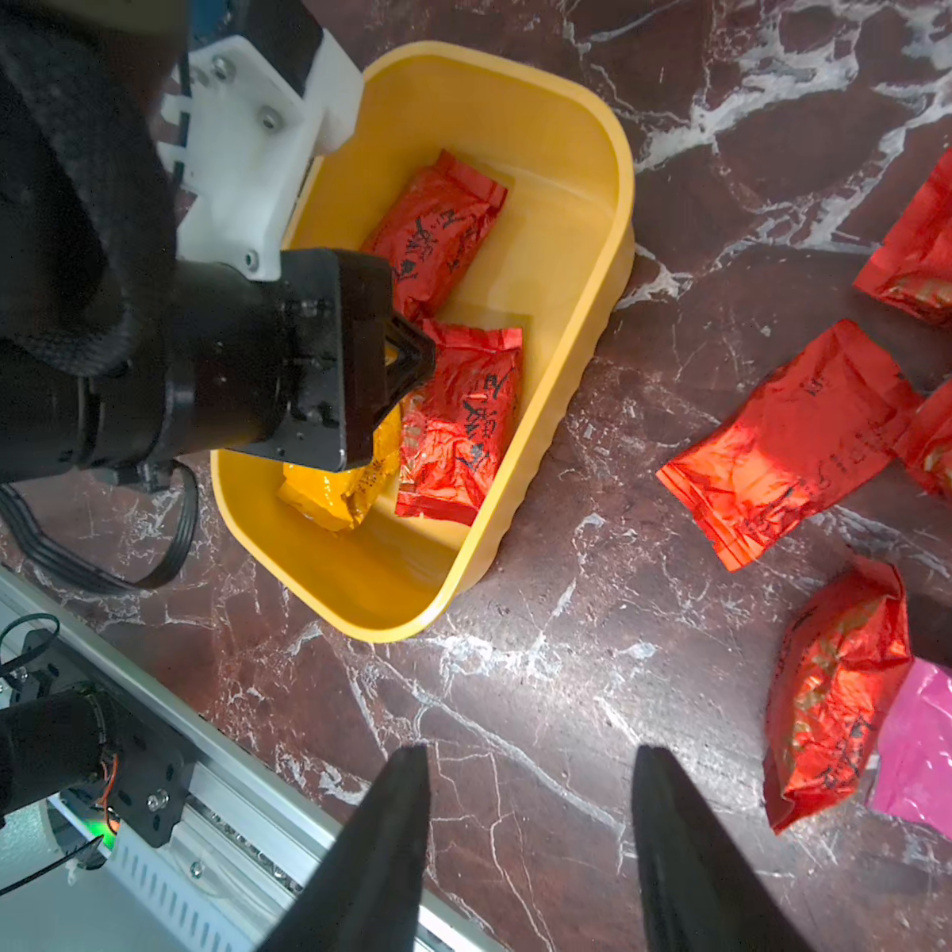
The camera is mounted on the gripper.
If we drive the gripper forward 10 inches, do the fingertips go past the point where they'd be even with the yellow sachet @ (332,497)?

Yes

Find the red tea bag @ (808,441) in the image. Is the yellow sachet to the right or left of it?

Left

